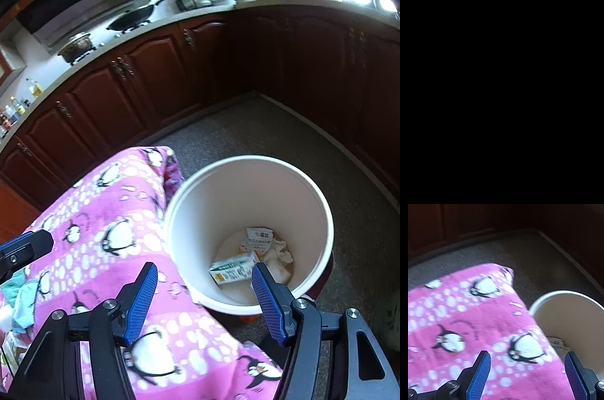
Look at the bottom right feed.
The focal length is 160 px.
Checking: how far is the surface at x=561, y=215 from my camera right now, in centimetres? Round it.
108cm or so.

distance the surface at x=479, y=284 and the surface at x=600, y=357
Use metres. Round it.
Roughly 0.40m.

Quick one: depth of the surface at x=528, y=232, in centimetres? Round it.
Roughly 143cm from the viewpoint.

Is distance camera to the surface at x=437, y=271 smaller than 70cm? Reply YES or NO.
NO.

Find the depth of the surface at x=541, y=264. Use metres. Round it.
Depth: 1.18m.

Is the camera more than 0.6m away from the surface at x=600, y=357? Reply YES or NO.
NO.

